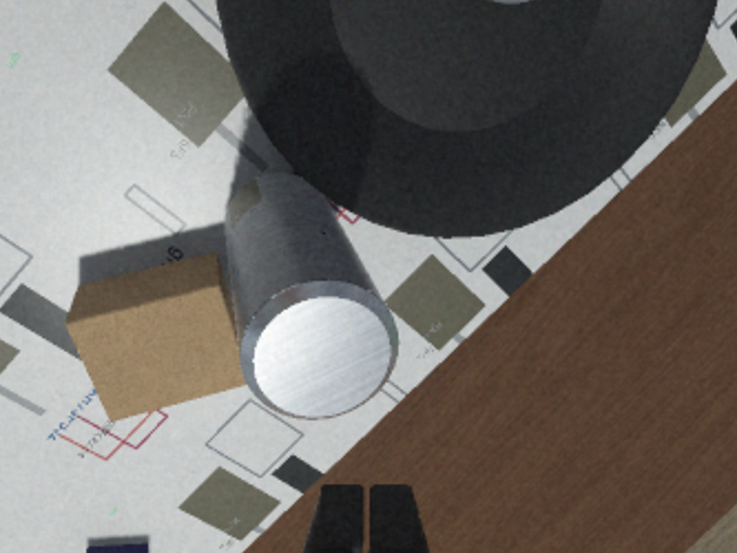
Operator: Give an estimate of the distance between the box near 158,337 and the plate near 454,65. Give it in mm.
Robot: They're about 185 mm apart.
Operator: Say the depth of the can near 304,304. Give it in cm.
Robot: It's 21.1 cm away.
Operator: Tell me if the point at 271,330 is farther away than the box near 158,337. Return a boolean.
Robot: False
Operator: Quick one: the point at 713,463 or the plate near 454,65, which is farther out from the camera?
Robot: I'd go with the point at 713,463.
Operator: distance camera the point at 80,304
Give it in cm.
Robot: Maybe 30.9 cm.
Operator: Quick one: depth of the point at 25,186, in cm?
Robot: That's 30.7 cm.
